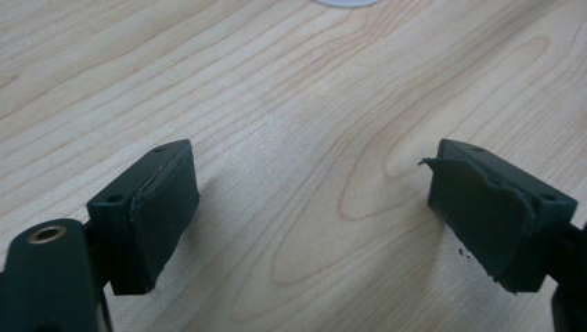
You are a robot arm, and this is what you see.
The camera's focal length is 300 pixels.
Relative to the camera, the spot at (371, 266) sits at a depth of 9.6 cm.
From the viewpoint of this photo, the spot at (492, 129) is 11.7 cm away.
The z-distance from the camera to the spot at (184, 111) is 12.0 cm.
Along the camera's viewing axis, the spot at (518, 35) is 13.7 cm out.
